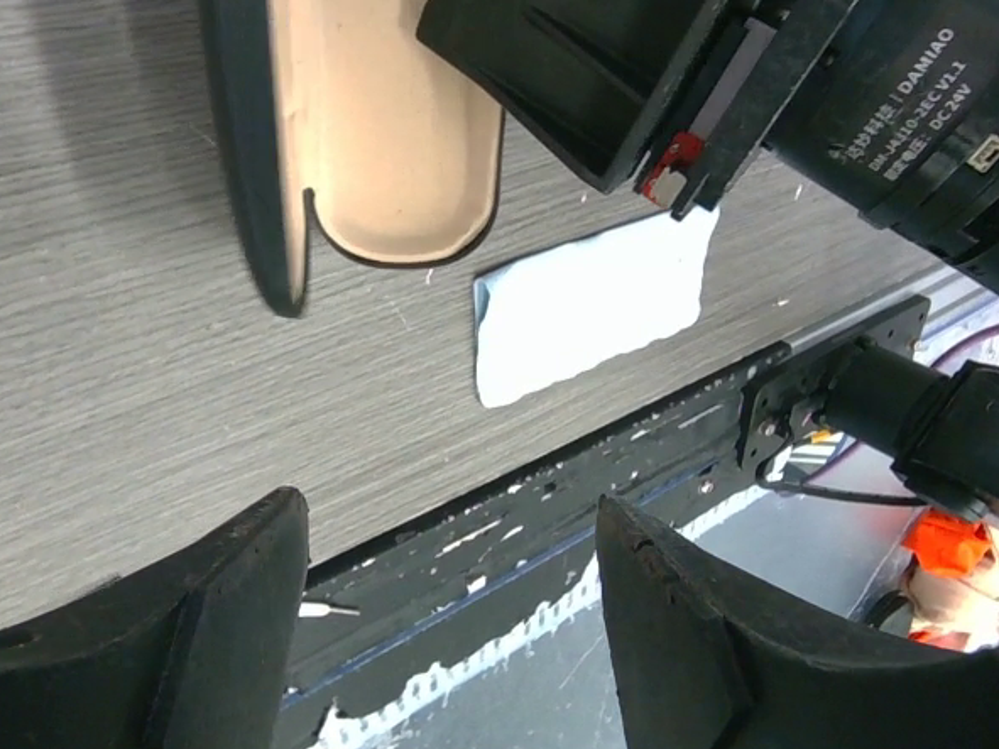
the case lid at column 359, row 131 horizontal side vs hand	Left.
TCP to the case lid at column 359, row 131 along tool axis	11.4 cm.
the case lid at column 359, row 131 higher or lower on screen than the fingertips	Higher.
